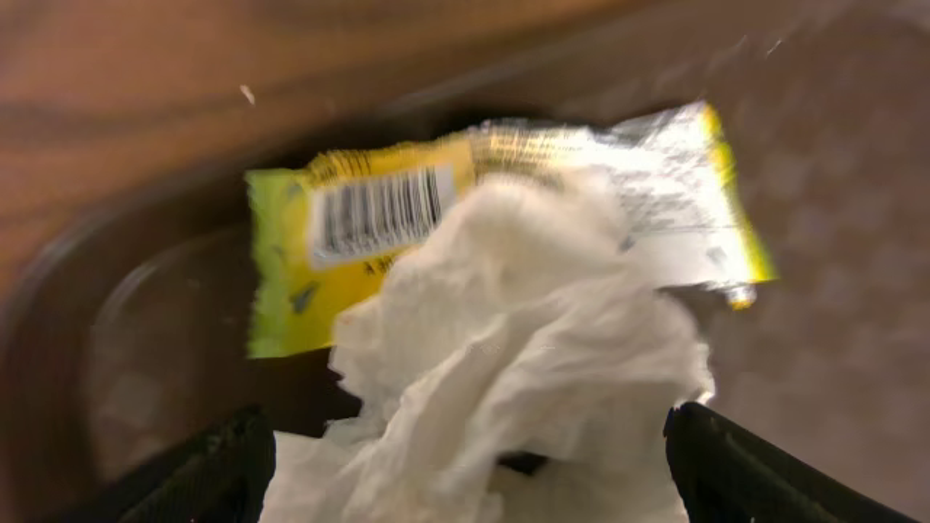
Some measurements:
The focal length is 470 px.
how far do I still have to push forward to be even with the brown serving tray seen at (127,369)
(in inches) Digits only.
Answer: 1
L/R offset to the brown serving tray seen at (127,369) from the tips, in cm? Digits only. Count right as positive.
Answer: -9
